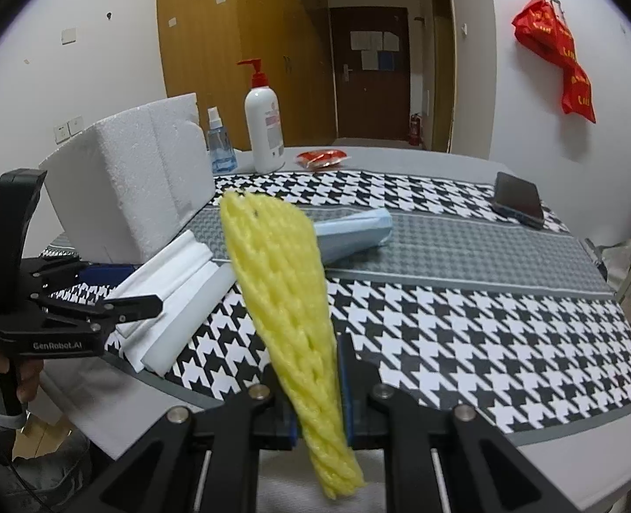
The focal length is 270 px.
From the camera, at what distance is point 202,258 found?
229 mm

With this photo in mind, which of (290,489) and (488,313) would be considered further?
(488,313)

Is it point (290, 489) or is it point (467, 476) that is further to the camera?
point (290, 489)

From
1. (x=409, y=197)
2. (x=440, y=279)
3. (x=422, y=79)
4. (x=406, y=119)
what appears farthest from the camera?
(x=406, y=119)

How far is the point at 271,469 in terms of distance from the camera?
10.2 centimetres

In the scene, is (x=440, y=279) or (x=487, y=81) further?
(x=487, y=81)

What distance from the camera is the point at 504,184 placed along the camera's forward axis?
1.067 feet

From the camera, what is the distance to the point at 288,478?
0.320ft

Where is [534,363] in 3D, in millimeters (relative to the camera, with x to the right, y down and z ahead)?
(149, 70, 126)

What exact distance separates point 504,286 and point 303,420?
0.202 meters

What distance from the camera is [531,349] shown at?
0.135m

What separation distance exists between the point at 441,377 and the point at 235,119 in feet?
5.277

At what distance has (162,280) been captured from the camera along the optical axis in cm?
19.8

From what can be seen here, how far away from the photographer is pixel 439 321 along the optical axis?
0.169 metres

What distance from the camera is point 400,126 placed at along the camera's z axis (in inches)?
132.84

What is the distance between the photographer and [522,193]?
0.303 m

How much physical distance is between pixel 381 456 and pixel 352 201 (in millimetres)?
269

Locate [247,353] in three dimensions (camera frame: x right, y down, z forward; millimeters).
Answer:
(-45, 62, 163)

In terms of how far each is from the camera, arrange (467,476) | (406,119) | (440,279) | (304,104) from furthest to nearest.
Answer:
1. (406,119)
2. (304,104)
3. (440,279)
4. (467,476)

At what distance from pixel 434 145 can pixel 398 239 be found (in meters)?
2.747

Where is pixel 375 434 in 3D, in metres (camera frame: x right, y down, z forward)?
(0.017, 0.050, 0.062)

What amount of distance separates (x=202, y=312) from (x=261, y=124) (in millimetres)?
314

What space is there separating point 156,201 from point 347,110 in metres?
3.814
